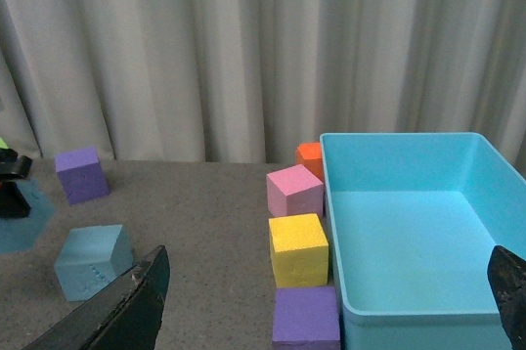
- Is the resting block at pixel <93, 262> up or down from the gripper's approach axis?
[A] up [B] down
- B
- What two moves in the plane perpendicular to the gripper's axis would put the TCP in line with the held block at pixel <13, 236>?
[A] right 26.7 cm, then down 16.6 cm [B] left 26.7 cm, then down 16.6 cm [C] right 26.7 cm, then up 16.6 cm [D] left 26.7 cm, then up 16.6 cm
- B
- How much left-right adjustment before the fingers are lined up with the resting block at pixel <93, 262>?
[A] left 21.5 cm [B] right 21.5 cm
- A
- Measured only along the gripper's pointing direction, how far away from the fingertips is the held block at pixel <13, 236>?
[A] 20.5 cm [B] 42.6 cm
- A
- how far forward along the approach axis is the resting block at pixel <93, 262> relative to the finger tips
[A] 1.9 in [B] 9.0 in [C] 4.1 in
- B
